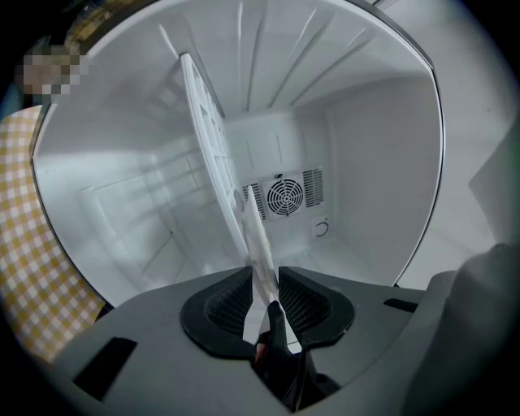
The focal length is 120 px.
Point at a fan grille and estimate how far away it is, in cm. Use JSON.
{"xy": [286, 194], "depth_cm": 25.8}
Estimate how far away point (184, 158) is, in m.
0.203
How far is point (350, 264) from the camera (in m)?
0.242
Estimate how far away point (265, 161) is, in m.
0.231
